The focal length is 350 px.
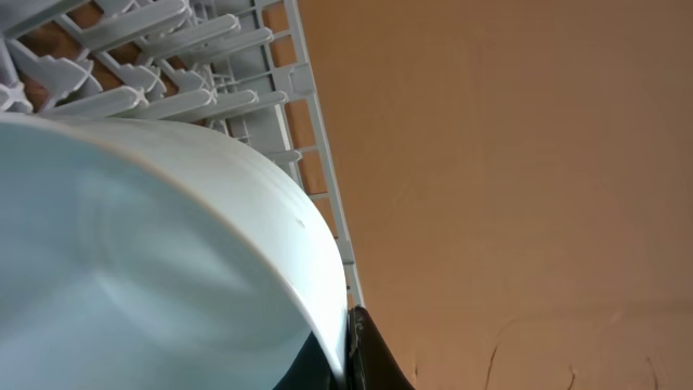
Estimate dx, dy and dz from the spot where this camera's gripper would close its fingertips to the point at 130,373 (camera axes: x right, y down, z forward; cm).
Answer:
(-7.6, 2.9, 3.0)

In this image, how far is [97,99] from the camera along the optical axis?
165 millimetres

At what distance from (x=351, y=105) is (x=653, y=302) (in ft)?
1.604

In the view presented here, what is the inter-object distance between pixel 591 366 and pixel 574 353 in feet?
0.098

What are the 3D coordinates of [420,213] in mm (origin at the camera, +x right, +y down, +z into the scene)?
(114, 30, 519)

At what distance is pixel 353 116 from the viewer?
510 mm

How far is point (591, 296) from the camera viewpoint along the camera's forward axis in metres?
0.486

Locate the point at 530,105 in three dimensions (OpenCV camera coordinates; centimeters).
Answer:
(24.0, -11.3, 44.8)

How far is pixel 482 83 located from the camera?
456 mm

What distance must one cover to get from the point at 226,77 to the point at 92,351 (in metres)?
0.304

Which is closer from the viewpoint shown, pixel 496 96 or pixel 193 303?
pixel 193 303

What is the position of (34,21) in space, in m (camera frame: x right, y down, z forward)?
(-0.154, -0.086, 0.174)

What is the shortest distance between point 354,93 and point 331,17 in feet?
0.349

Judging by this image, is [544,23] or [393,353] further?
[393,353]

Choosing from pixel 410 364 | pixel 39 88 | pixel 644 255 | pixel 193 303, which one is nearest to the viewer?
pixel 193 303

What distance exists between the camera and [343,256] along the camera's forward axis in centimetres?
39.4

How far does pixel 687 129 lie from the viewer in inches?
16.02

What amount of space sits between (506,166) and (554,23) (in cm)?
18.0

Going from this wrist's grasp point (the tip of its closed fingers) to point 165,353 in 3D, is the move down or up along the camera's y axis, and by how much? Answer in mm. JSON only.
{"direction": "down", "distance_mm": 24}

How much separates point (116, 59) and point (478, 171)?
42.6cm

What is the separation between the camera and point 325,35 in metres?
0.491

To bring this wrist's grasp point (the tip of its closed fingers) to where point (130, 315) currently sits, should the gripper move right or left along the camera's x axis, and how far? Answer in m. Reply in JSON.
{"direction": "left", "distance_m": 0.077}

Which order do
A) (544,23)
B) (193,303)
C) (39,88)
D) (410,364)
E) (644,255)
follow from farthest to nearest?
(410,364), (644,255), (544,23), (39,88), (193,303)

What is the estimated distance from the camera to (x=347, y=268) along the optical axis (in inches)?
15.58

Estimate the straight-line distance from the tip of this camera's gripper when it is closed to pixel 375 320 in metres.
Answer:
0.526

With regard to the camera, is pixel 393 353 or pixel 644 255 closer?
pixel 644 255

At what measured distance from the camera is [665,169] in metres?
0.423
